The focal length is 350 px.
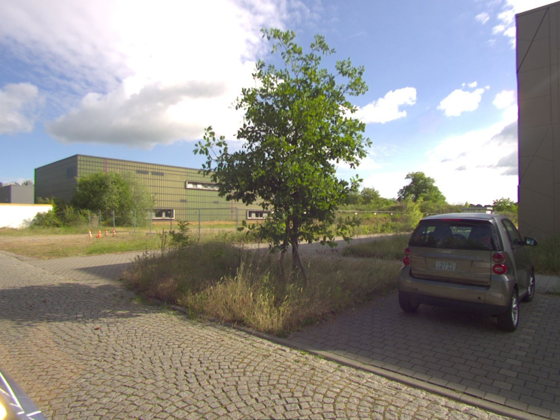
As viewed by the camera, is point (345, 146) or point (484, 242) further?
point (345, 146)

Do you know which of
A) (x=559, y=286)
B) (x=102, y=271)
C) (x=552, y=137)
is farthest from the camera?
(x=552, y=137)

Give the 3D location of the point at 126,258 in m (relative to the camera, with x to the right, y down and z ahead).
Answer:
(-5.69, 1.74, 13.03)

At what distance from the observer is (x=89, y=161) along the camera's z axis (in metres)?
52.2

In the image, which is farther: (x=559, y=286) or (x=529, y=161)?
(x=529, y=161)

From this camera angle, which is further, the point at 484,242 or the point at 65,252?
the point at 65,252

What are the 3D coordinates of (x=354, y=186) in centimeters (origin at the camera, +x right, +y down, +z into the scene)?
(159, -49, 742)

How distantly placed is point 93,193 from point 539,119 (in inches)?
1595

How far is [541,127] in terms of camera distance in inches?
578

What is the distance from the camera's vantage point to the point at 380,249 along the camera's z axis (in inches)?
465

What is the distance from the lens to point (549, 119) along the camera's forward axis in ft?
47.6

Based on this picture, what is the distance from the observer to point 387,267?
8261 mm

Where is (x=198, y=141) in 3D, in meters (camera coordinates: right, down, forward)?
(-1.46, -1.20, 6.29)

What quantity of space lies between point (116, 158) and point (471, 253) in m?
58.5

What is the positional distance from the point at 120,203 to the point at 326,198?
39.1 meters

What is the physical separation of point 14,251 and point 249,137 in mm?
14634

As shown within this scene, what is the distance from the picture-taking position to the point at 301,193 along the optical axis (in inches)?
251

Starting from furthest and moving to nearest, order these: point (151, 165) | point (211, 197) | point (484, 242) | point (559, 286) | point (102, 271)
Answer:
point (211, 197), point (151, 165), point (102, 271), point (559, 286), point (484, 242)

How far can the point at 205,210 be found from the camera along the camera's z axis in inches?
2660

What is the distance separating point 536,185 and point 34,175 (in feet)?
253

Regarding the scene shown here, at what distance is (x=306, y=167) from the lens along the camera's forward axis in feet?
20.7

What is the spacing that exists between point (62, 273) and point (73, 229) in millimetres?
26668

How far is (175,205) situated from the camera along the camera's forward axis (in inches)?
2474
